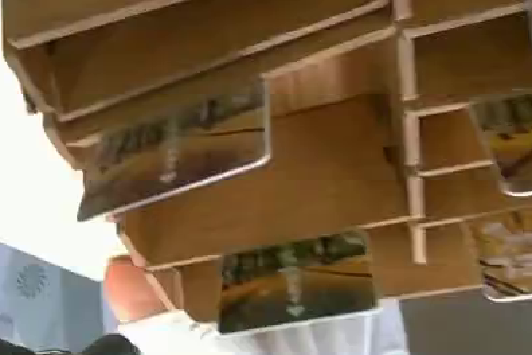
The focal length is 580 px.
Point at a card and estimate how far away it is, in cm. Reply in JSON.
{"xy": [190, 148], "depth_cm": 15.0}
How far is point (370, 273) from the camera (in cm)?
18.9
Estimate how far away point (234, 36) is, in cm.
15.7
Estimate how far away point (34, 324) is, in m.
1.494
